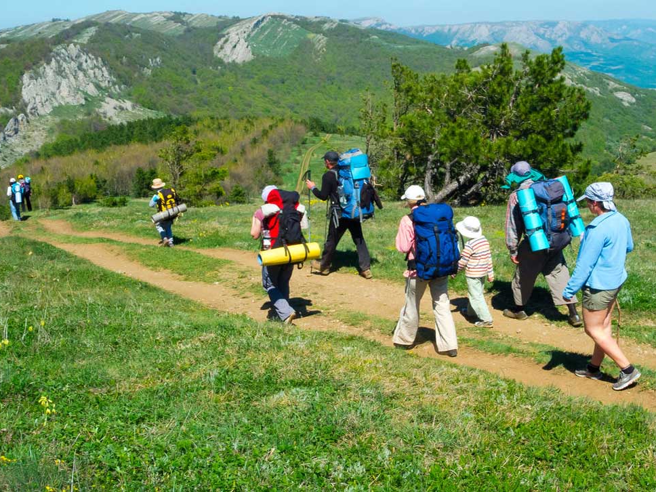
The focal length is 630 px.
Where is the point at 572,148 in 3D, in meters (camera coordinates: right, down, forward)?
(11.90, -4.78, 29.60)

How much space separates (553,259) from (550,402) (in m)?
4.14

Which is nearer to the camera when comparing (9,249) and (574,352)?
(574,352)

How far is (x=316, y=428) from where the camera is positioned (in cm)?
565

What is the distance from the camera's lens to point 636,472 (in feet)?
16.3

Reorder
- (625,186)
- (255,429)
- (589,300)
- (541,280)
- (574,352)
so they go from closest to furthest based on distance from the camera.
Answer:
(255,429) < (589,300) < (574,352) < (541,280) < (625,186)

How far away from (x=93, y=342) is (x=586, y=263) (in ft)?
20.0

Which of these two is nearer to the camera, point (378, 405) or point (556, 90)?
point (378, 405)

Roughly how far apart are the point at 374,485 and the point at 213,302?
8642mm

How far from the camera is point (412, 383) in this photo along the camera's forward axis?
6.92m

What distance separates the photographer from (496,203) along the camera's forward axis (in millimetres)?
31496

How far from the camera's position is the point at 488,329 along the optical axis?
10.2m

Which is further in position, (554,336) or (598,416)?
(554,336)

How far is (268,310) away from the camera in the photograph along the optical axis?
12282 mm

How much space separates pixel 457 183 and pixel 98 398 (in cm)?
2734

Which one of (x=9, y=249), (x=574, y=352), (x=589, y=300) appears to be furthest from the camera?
(x=9, y=249)

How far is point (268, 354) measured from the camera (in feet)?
25.2

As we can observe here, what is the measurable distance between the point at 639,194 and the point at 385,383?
4466cm

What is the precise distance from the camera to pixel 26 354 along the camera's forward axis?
7.50 m

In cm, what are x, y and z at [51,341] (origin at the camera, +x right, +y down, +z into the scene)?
(-333, 116, 808)

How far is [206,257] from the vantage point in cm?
1698

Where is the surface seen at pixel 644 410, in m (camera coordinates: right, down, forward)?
(3.27, 1.70, 6.19)

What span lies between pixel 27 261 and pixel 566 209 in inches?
530
